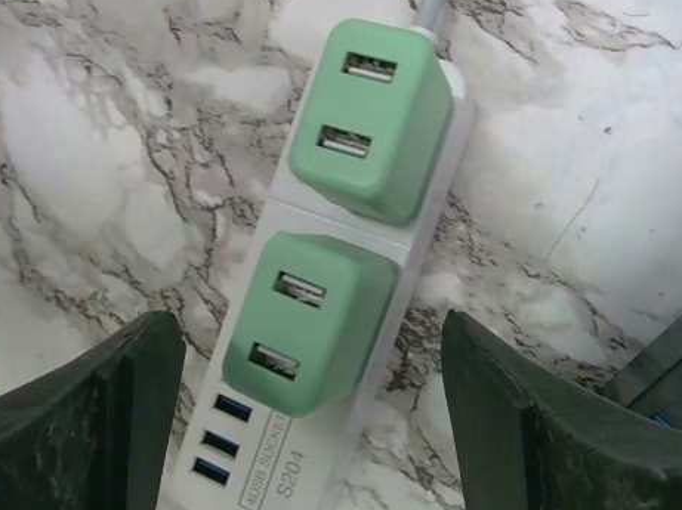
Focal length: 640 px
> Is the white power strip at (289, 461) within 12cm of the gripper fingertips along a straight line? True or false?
True
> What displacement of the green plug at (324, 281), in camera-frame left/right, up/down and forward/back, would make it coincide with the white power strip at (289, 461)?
Left 1.1cm, then down 5.7cm, then forward 4.6cm
